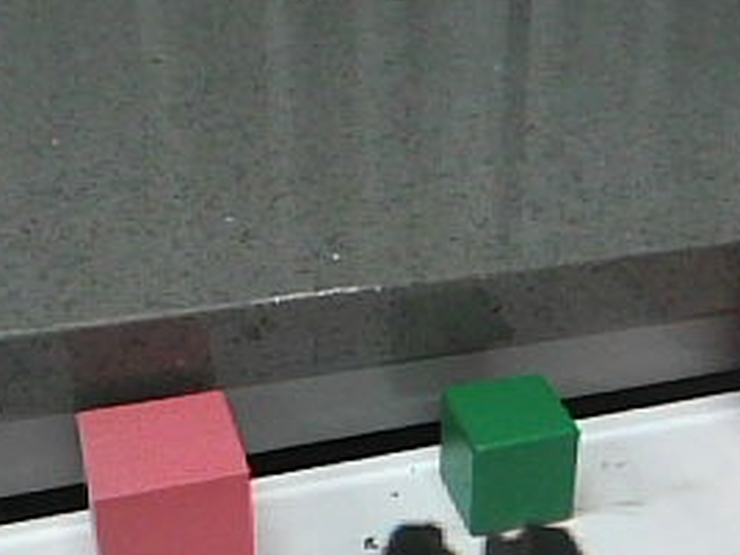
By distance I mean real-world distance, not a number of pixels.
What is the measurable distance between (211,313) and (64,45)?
0.34 meters

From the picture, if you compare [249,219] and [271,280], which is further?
[249,219]

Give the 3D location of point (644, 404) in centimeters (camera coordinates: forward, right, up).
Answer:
(67.6, 13.9, -6.4)

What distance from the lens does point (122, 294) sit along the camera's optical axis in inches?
23.15

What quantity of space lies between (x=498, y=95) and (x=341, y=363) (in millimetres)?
250

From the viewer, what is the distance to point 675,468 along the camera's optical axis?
626 millimetres

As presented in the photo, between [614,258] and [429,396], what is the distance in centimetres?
10.8

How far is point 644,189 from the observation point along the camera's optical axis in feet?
2.23

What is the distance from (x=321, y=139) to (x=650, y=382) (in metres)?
0.22

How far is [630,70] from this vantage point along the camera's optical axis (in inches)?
32.76

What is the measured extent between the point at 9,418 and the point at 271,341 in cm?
11.2

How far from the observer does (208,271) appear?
60.5cm

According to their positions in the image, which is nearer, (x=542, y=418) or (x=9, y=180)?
(x=542, y=418)

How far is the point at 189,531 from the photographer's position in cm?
54.0

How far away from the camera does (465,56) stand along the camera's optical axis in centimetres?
85.3

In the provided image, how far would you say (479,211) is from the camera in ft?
2.15

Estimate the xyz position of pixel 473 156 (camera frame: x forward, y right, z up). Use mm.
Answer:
(716, 55, 64)

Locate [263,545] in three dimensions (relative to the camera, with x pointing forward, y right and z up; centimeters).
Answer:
(58.8, -4.6, -11.6)

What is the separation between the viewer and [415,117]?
0.76 m

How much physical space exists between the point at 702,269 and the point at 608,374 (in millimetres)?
69

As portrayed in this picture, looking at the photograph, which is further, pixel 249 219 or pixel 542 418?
pixel 249 219
